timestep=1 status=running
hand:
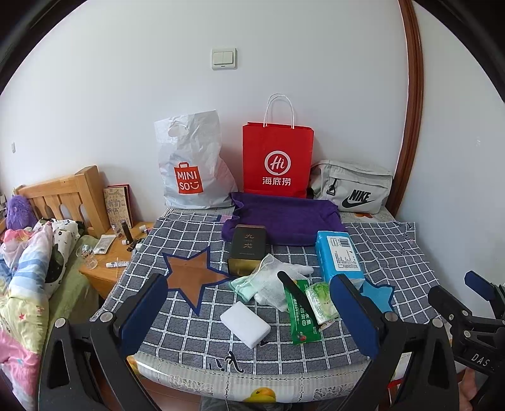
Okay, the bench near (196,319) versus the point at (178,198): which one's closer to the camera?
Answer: bench near (196,319)
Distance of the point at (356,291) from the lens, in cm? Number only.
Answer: 8.4
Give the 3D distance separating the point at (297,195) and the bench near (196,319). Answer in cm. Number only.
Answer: 52.1
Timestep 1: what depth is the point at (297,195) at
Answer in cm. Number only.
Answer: 67.2
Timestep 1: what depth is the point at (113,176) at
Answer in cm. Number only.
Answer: 76.3
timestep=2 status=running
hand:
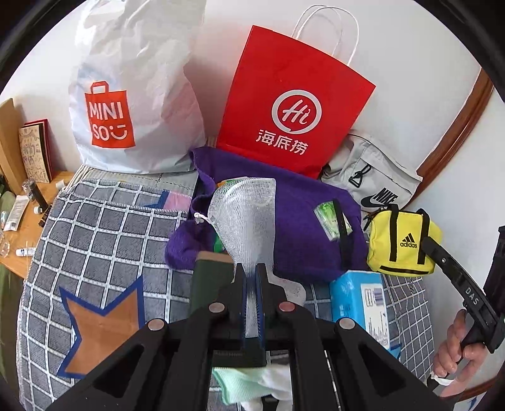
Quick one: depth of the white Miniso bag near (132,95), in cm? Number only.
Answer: 15.9
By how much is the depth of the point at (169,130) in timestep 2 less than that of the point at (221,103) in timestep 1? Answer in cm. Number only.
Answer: 37.8
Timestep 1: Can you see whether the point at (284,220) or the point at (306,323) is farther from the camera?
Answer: point at (284,220)
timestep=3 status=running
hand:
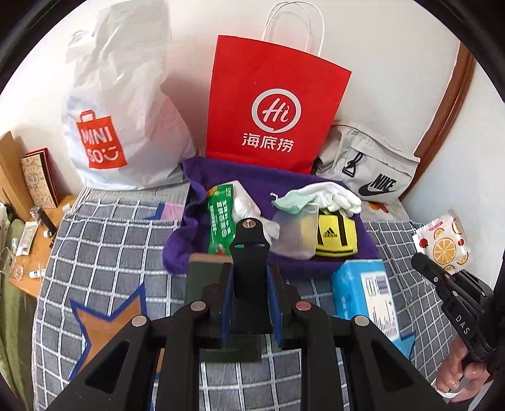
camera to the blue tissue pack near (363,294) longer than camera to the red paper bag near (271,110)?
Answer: no
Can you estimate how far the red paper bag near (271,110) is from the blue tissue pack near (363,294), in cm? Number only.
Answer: 31.8
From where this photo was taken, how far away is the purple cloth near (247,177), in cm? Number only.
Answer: 37.8
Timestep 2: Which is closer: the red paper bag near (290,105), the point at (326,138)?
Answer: red paper bag near (290,105)
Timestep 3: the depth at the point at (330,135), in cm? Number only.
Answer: 38.6
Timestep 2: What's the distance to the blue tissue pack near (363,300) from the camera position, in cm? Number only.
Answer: 23.1
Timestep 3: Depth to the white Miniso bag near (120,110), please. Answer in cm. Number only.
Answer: 17.6
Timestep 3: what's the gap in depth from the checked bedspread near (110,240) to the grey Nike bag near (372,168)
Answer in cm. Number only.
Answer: 12.5
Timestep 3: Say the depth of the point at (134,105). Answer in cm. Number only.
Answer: 18.0
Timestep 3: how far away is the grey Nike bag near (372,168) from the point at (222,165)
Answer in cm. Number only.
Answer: 34.1
